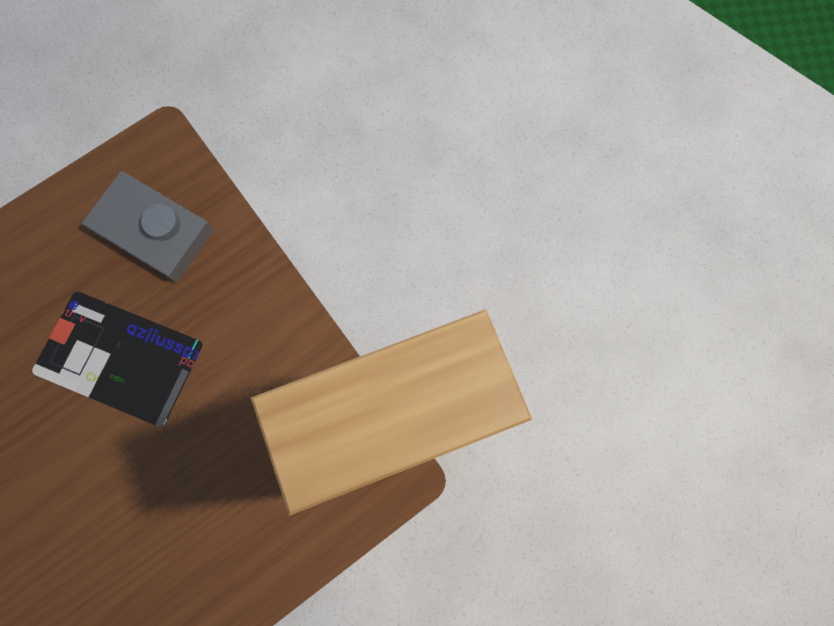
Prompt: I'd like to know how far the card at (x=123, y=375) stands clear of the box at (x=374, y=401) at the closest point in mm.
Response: approximately 92 mm

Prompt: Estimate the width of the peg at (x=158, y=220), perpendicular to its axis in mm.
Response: approximately 20 mm

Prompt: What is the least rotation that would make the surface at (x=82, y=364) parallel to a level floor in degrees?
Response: approximately 0°

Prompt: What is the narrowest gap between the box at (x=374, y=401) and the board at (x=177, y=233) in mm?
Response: approximately 132 mm

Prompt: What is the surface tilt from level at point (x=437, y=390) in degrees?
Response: approximately 0°

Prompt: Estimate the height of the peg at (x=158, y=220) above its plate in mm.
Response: approximately 8 mm

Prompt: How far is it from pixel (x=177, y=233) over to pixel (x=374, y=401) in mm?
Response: approximately 252 mm

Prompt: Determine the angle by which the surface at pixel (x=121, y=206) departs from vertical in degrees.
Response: approximately 90°

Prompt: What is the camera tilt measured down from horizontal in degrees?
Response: approximately 77°

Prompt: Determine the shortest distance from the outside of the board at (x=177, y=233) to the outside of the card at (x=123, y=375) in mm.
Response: approximately 27 mm

